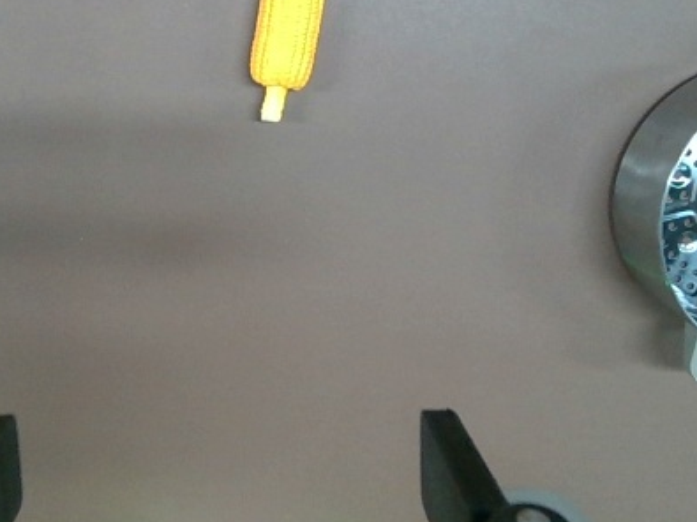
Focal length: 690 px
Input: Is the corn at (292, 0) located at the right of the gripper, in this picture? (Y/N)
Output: Y
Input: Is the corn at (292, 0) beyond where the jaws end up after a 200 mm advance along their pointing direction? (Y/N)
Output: Y
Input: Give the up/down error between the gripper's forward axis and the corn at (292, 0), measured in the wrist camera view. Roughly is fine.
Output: up by 149 mm
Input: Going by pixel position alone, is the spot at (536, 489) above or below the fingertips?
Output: below
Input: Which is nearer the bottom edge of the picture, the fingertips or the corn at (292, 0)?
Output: the fingertips
